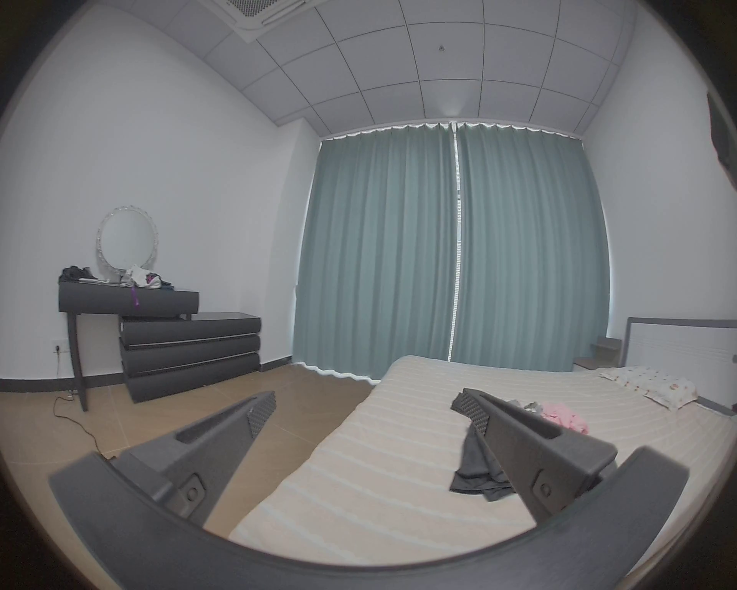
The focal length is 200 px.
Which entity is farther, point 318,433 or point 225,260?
point 225,260

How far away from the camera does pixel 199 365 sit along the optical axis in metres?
1.236

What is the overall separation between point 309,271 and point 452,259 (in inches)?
58.58

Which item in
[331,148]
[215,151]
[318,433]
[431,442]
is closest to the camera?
[431,442]

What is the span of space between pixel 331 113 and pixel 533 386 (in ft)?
10.288

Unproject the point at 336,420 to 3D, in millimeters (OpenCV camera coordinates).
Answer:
(-218, 879, 1255)

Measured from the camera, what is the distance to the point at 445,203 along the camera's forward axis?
5.693 ft

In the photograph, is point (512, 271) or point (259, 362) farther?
point (259, 362)

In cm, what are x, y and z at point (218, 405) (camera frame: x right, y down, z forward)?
(-106.1, 78.7, 110.9)

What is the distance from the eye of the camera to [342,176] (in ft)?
6.958

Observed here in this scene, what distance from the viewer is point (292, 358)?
7.228ft

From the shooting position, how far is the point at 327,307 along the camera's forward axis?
2.070 metres

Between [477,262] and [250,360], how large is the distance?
7.514ft

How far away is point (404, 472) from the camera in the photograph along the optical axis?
38.2 cm

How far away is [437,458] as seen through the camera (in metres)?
0.432

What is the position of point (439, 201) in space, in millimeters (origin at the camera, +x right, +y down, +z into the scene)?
(694, -907, 1754)

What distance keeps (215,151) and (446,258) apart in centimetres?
237.0

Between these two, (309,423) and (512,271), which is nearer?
(309,423)

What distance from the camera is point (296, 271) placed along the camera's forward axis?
2219 mm

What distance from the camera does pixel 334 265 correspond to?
6.780 ft

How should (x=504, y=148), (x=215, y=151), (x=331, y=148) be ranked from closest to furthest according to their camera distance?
(x=215, y=151)
(x=504, y=148)
(x=331, y=148)

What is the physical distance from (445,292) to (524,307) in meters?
0.738

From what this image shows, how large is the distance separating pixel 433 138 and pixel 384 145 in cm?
57.1
